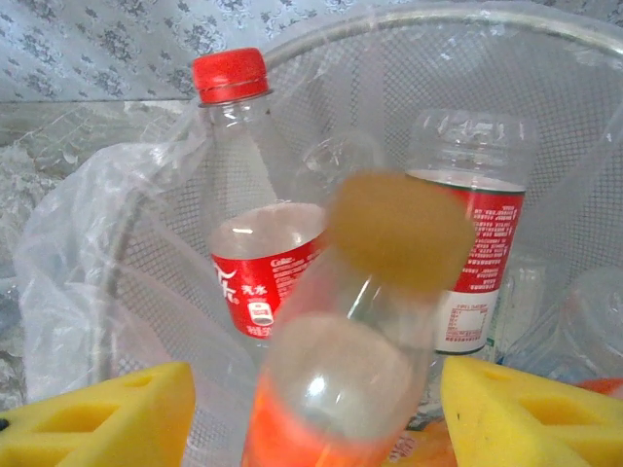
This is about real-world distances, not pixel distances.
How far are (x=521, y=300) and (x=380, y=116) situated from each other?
0.147m

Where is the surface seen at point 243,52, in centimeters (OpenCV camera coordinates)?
(-2.7, -7.1, 14.7)

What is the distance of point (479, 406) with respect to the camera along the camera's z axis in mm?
74

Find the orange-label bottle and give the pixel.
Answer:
[355,321]

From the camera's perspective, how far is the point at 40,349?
13.4 cm

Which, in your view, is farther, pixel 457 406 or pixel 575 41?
pixel 575 41

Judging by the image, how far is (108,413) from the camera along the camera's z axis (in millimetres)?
70

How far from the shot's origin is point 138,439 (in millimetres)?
67

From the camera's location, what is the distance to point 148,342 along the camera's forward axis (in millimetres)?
154

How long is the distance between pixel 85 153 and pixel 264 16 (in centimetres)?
33.1

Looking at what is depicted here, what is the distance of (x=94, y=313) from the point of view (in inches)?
5.34

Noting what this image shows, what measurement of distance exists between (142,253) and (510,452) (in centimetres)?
14.3

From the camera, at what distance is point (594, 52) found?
0.166 meters

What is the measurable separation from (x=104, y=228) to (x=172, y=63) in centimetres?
42.4

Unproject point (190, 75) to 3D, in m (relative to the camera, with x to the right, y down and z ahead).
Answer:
(-0.165, -0.214, 0.510)

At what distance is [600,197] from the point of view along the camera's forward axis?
0.193 meters

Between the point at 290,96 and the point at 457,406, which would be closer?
the point at 457,406

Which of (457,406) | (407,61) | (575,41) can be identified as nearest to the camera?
(457,406)
